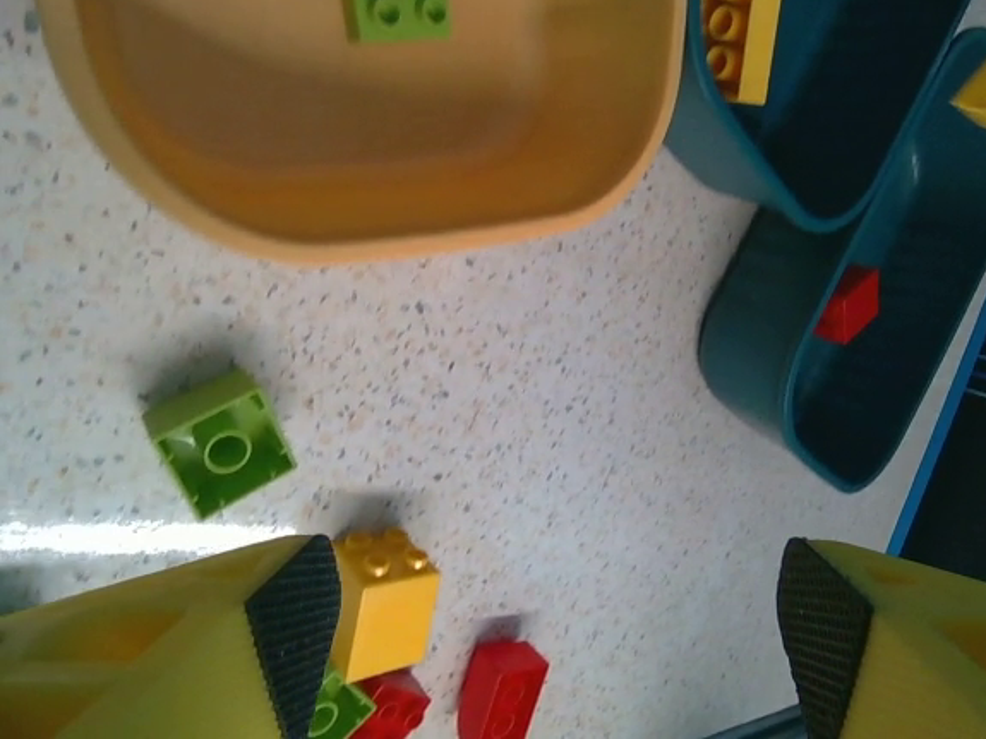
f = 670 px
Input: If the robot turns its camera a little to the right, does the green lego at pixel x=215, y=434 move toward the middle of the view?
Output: no
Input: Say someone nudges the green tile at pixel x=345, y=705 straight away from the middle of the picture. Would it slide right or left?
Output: left
